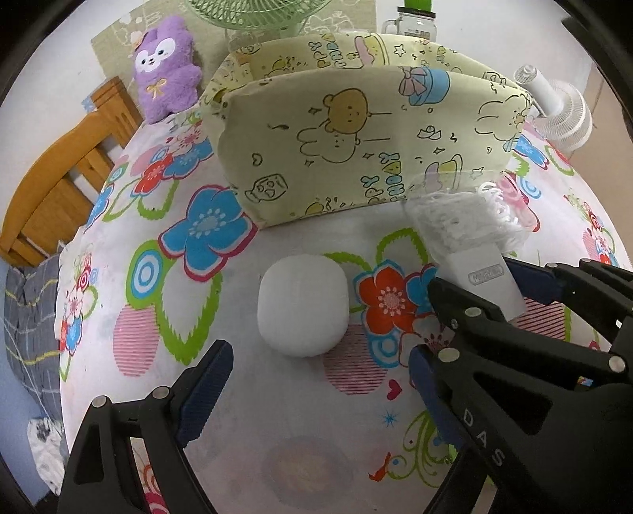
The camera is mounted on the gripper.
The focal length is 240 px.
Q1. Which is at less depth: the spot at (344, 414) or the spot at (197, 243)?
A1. spot at (344, 414)

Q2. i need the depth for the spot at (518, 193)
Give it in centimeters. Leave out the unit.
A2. 15.7

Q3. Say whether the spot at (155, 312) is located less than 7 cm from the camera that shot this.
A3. No.

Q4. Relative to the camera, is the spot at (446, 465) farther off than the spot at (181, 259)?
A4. No.

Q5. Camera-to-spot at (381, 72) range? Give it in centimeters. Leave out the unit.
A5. 7.1

